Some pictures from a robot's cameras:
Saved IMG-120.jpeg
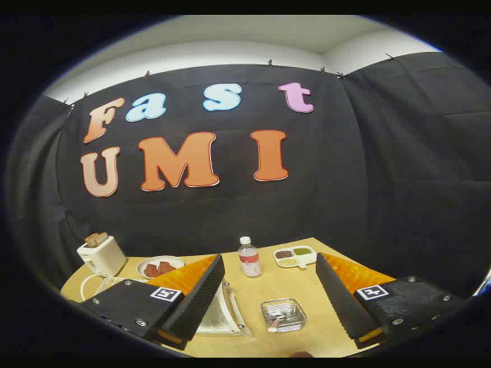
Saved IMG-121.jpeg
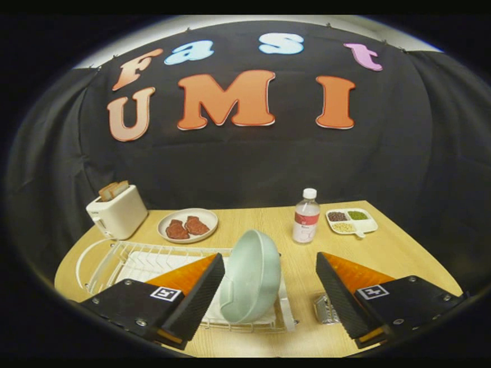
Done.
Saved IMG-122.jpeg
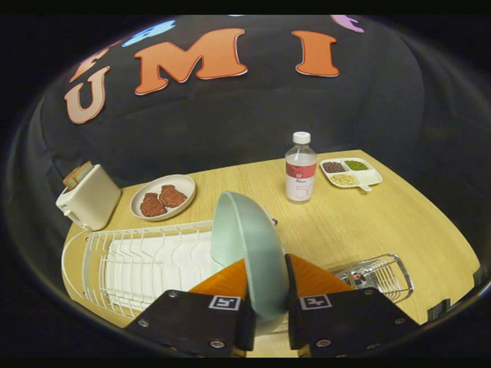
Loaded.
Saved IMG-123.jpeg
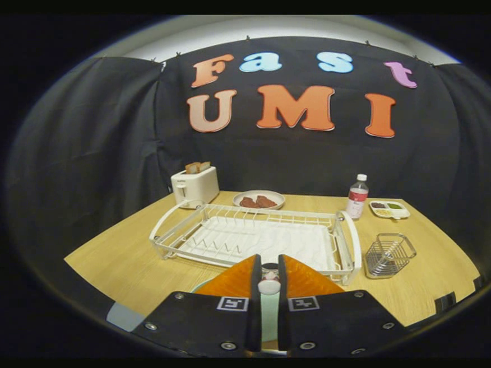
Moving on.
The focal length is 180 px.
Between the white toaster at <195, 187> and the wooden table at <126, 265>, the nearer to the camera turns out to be the wooden table.
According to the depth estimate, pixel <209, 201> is 742 millimeters from the camera.
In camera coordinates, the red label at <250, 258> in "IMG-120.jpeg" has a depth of 477 millimeters.
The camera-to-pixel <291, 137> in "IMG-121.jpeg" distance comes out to 615 millimeters.
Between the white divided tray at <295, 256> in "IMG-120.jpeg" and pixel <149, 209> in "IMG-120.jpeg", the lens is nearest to the white divided tray at <295, 256> in "IMG-120.jpeg".
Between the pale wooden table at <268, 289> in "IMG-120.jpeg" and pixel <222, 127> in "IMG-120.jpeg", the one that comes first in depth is the pale wooden table at <268, 289> in "IMG-120.jpeg".
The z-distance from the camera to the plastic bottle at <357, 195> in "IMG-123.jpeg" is 484 millimeters.
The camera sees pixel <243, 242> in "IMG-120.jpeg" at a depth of 482 millimeters.
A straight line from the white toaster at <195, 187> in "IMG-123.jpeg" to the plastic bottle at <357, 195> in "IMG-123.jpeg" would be 542 millimeters long.
